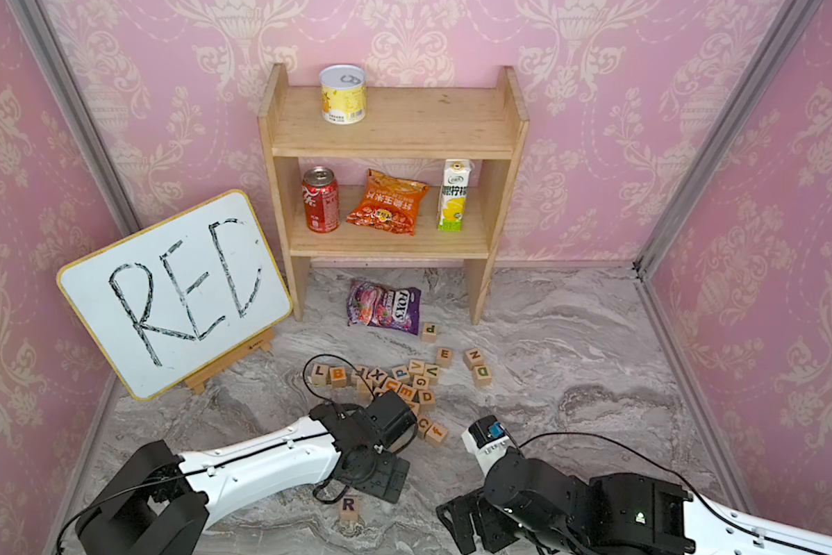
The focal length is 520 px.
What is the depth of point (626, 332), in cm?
111.1
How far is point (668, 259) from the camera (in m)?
1.192
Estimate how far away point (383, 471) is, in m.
0.768
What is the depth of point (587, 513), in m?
0.512
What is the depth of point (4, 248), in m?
0.784
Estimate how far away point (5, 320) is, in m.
0.788
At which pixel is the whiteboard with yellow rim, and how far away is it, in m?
(170, 299), 0.914 m
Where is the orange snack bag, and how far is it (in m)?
(392, 203), 0.988 m
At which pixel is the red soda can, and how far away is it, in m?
(320, 191), 0.909 m
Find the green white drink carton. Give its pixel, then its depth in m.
(453, 194), 0.924 m
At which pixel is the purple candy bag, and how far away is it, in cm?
(369, 303), 111.0 cm
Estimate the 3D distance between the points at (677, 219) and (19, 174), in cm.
127.2
